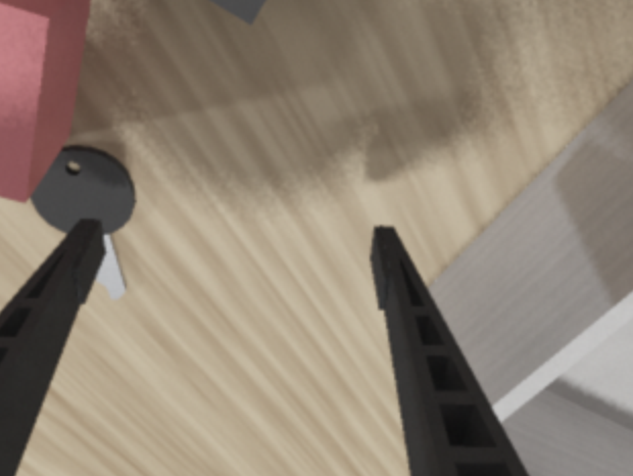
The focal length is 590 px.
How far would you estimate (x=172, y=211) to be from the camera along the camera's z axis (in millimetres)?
164

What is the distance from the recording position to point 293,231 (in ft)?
0.559

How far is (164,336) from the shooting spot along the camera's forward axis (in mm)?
193

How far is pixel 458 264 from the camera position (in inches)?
7.00

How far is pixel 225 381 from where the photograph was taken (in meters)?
0.208

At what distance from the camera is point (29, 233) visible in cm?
16.6

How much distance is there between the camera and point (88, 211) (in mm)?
159

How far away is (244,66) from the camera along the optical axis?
5.48 inches

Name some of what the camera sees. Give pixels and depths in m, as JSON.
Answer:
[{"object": "key", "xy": [88, 197], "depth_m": 0.156}]
